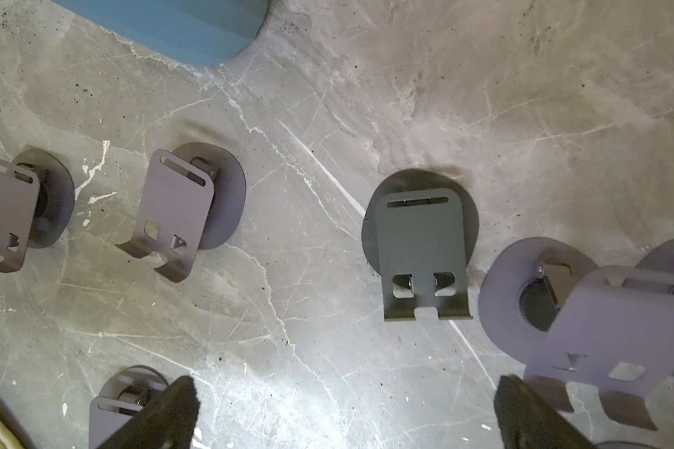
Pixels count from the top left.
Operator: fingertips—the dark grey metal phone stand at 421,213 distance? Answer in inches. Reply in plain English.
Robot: Roughly 5.7 inches.
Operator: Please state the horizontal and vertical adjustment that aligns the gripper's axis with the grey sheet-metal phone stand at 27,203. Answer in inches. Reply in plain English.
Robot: The gripper should go 10.8 inches left and 0.8 inches down.
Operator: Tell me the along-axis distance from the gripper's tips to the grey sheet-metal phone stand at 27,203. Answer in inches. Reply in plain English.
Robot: About 7.1 inches, forward only.
